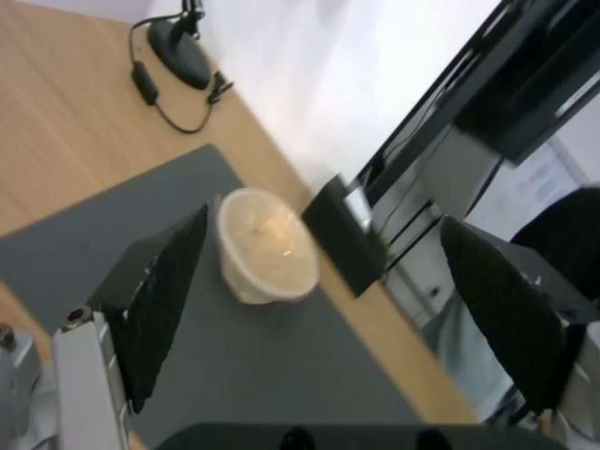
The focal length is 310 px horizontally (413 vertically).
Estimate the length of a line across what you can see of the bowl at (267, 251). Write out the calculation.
True span ≈ 16.0 cm
Edge pixels: (260, 189), (273, 301)
Span in the image = sqrt((273 - 260)^2 + (301 - 189)^2) = 113 px
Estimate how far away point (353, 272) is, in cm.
69.9
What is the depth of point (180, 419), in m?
0.305
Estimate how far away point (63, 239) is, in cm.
31.0
